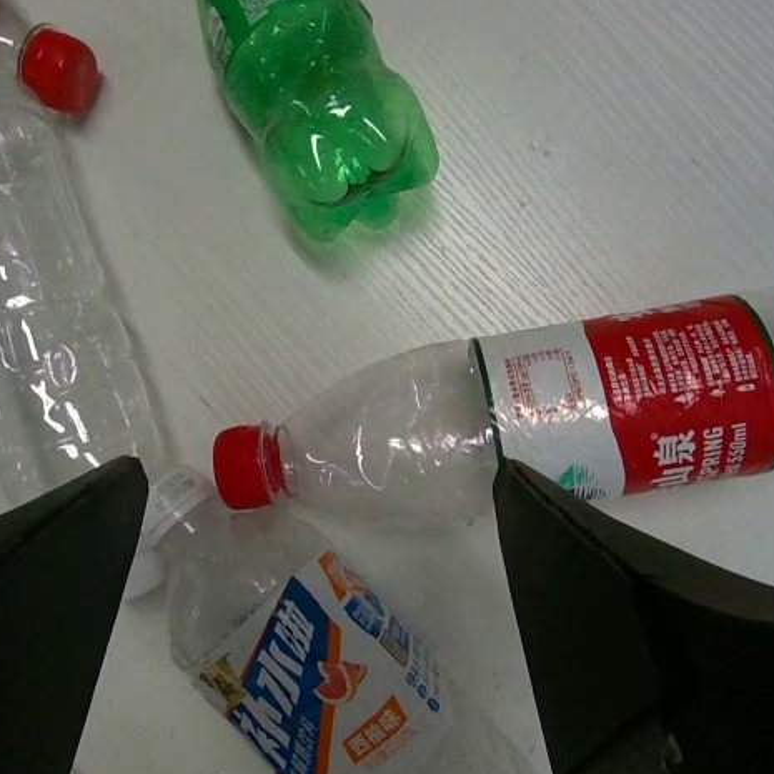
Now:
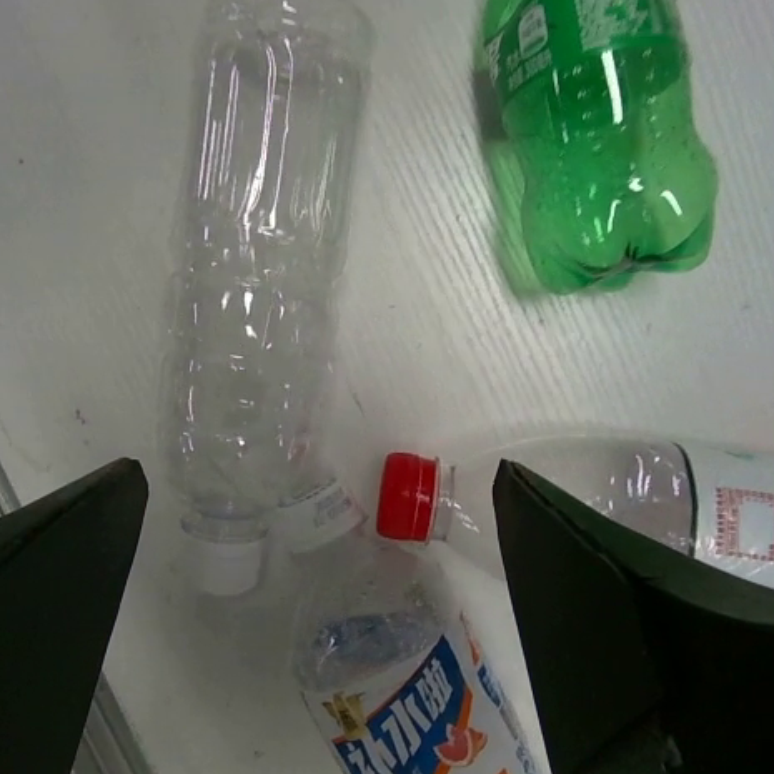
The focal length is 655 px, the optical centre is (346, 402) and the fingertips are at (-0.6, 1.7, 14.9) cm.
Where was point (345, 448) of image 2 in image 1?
[201, 445]
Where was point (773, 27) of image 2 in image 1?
out of view
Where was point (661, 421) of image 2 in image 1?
[484, 331]
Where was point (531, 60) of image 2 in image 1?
[222, 51]
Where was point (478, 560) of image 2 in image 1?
[335, 510]
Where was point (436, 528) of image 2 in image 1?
[287, 488]
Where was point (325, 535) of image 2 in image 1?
[171, 517]
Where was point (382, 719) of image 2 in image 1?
[255, 676]
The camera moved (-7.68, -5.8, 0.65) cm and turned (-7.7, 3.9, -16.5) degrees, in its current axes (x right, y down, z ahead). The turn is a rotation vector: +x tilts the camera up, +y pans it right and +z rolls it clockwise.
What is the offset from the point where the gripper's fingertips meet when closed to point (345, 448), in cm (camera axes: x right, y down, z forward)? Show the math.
In image 1: (201, 445)
Lens distortion: small
Corrected for the turn = (201, 445) rotated by (7.7, -3.9, 16.5) degrees = (160, 308)
Parallax in x = 160 - 345 = -185 px
Pixels from centre = 160 - 346 = -186 px
Depth = (focal length * move right - pixels from centre * move ahead) / parallax = (655 * (-7.68) - (-186) * 0.65) / (-185) = (-5030.4 - (-120.9)) / (-185) = -4909.5 / (-185) = 26.5 cm
Right of the camera = (x - centre x) * depth / focal length = (345 - 346) * 26.5 / 655 = 0.0 cm
Down from the camera = (y - centre y) * depth / focal length = (448 - 402) * 26.5 / 655 = 1.9 cm
From the fingertips = (right, down, depth) - fingertips = (0.0, 1.9, 26.5) - (-0.6, 1.7, 14.9) = (0.6, 0.2, 11.6) cm
Between the fingers? no
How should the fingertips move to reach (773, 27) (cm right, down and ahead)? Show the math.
In image 1: out of view, so can't triangulate
Depth by eye ≈ 24.3 cm
Right of the camera ≈ 16.1 cm
Down from the camera ≈ -14.1 cm
From the fingertips = (right, down, depth) - fingertips = (16.1, -14.1, 24.3) - (-0.6, 1.7, 14.9) = (16.7, -15.8, 9.4) cm
Between the fingers? no
